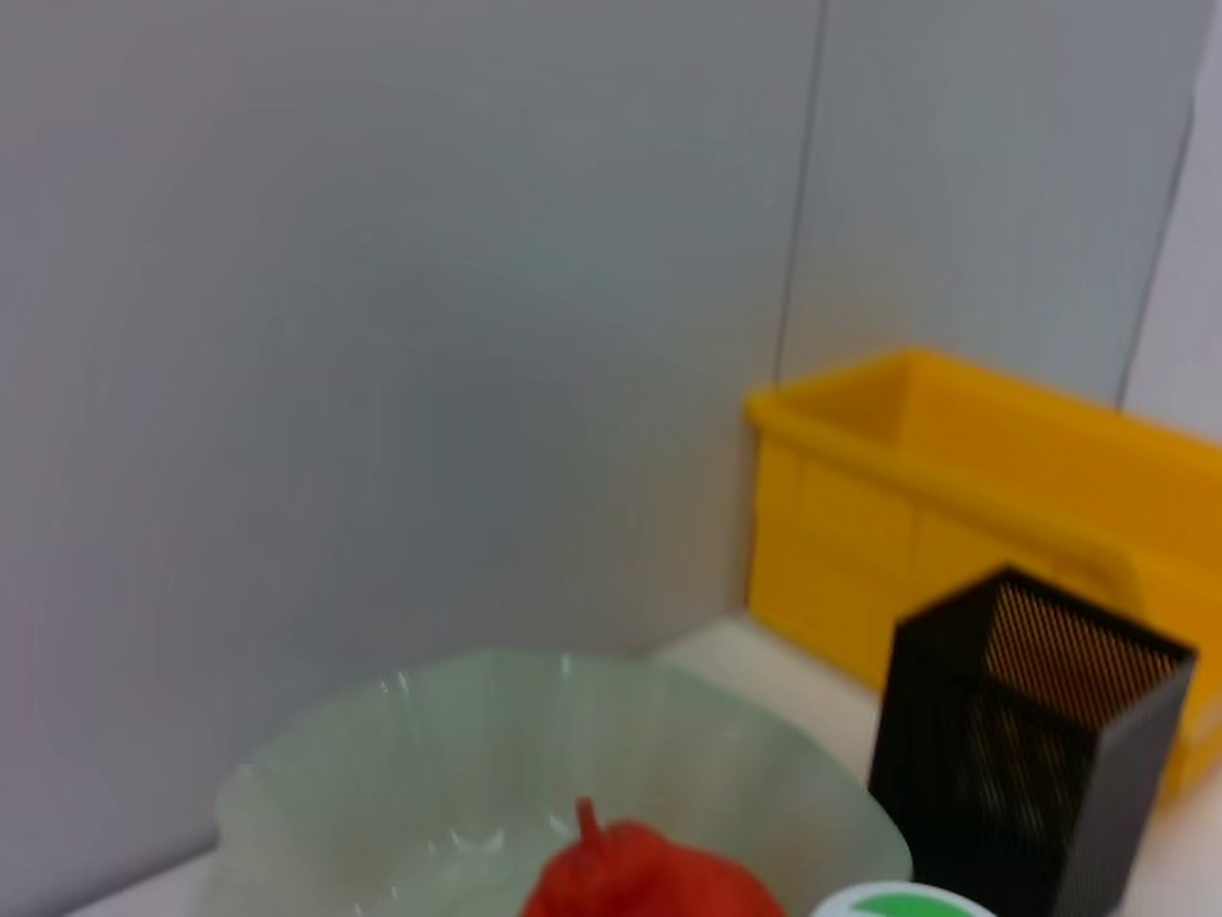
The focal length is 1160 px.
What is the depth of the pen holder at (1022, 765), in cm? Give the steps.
Actual size ≈ 9.7 cm
Opposite edges: (882, 701), (1156, 792)
Size in the image = √((1156 − 882)² + (792 − 701)²) = 289 px
Distance = focal length × actual size / size in the image = 1160 × 9.7 / 289 = 38.9 cm
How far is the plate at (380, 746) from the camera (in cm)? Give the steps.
Actual size ≈ 20.9 cm
Opposite edges: (228, 784), (862, 784)
Size in the image = 862 − 228 = 634 px
Distance = focal length × actual size / size in the image = 1160 × 20.9 / 634 = 38.2 cm
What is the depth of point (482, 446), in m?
0.458
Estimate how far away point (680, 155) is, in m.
0.474
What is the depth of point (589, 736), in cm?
44.2
